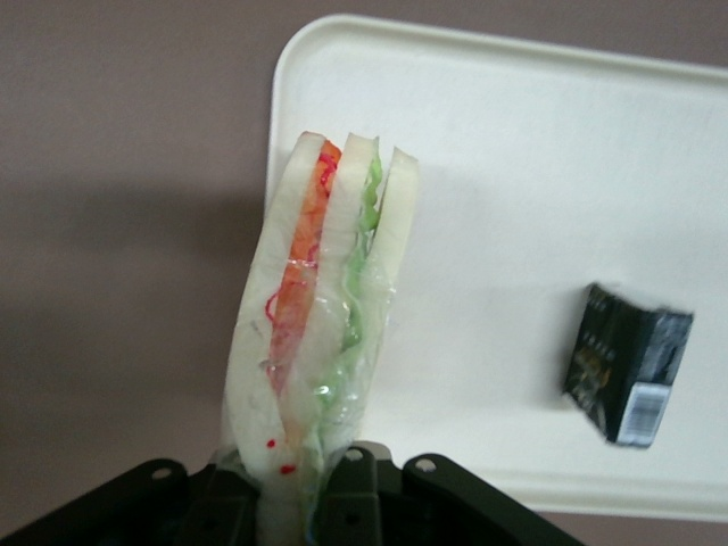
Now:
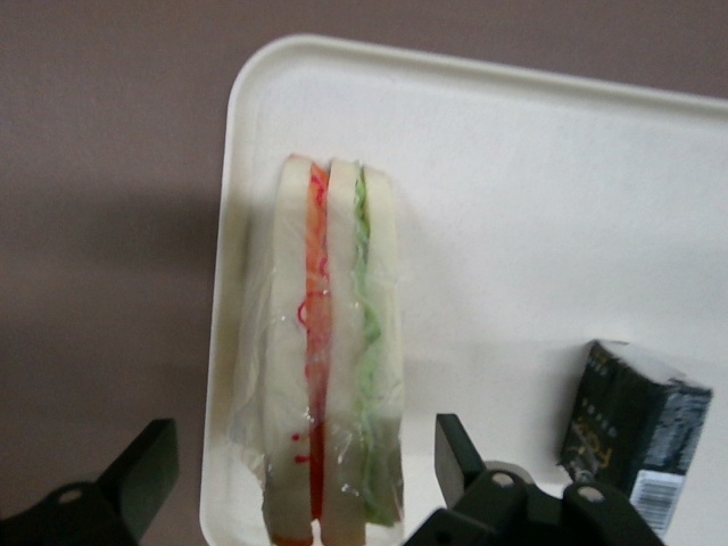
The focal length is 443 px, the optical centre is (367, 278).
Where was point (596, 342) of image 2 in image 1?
[595, 285]
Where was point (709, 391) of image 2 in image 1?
[691, 314]
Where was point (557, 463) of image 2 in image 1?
[563, 391]
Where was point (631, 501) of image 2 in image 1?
[626, 411]
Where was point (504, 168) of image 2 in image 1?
[514, 131]
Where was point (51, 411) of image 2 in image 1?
[118, 356]
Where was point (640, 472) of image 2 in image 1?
[634, 387]
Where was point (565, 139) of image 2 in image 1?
[568, 104]
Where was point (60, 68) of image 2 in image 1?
[123, 49]
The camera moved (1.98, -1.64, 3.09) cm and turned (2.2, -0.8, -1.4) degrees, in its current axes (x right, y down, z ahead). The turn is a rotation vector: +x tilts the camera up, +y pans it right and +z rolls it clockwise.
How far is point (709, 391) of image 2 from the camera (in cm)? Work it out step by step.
Match in image 1: (691, 314)
Lens distortion: small
Corrected for the turn = (691, 314) rotated by (-2.2, 0.8, 1.4) degrees = (701, 340)
Disparity in y = 340 - 391 = -51 px
Pixels from centre = 340 - 278 = 62 px
Depth = (focal length × move down - pixels from centre × move ahead) / disparity = (443 × (-1.64) - 62 × 3.09) / (-51) = (-726.52 - 191.58) / (-51) = -918.1 / (-51) = 18.0 cm
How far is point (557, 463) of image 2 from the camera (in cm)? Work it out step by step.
Match in image 1: (563, 391)
Lens distortion: small
Corrected for the turn = (563, 391) rotated by (-2.2, 0.8, 1.4) degrees = (570, 415)
Disparity in y = 415 - 463 = -48 px
Pixels from centre = 415 - 278 = 137 px
Depth = (focal length × move down - pixels from centre × move ahead) / disparity = (443 × (-1.64) - 137 × 3.09) / (-48) = (-726.52 - 423.33) / (-48) = -1149.85 / (-48) = 24.0 cm
